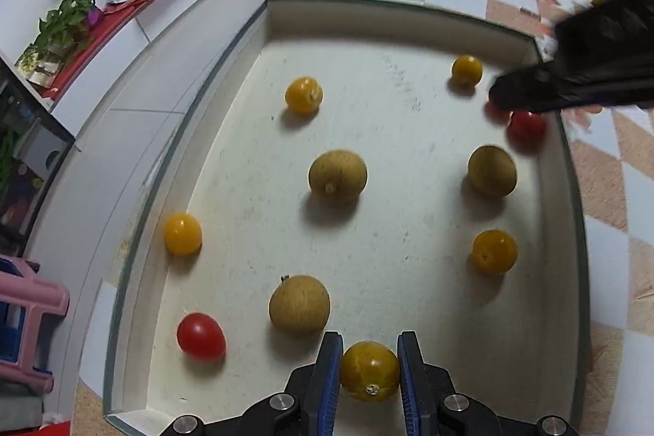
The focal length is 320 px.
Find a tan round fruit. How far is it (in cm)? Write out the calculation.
Location: (299, 303)
Opposite edges: (269, 306), (330, 306)
Span in pixels = 330 - 269 = 61 px
Physical span ~ 2.5 cm
Distance = focal length * physical span / span in pixels = 320 * 2.5 / 61 = 13.1 cm
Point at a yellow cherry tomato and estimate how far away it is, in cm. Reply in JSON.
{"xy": [368, 374], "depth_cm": 10.7}
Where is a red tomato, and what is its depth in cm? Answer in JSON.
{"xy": [199, 331], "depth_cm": 12.2}
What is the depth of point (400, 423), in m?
0.132
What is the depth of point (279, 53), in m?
0.197
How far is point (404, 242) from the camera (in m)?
0.156
